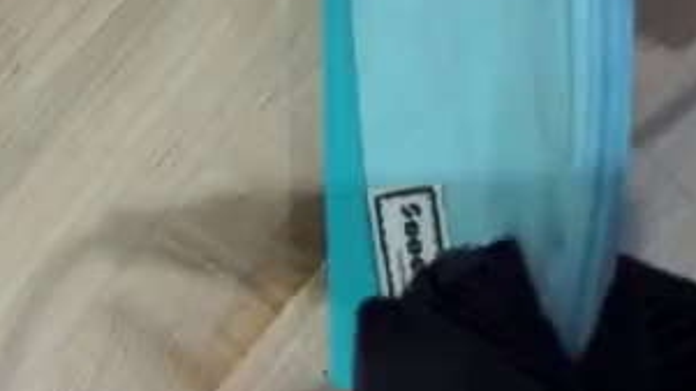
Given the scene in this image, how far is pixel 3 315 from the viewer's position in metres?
0.265

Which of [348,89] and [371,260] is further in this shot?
[348,89]

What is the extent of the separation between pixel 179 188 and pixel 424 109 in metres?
0.099

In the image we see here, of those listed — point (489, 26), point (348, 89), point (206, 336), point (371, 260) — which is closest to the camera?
point (489, 26)

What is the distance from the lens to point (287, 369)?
262mm

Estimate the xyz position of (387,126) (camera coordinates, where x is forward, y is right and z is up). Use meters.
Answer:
(0.210, 0.010, 0.017)

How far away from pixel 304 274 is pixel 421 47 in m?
0.092

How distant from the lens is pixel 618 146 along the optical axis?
0.580ft

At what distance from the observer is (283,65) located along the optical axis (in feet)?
0.898

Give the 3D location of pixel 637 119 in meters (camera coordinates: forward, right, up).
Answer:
(0.272, 0.093, 0.025)

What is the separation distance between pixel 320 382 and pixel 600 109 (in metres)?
0.130

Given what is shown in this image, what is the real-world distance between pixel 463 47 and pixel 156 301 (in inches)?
5.12

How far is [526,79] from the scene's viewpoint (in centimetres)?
18.8

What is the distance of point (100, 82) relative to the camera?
0.274 metres

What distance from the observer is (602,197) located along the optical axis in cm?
17.6

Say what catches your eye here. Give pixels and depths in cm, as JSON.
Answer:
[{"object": "little label", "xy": [405, 241], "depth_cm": 20.7}]

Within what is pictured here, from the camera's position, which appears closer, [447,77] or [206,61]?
[447,77]

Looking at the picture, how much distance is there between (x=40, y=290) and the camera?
26.6 cm
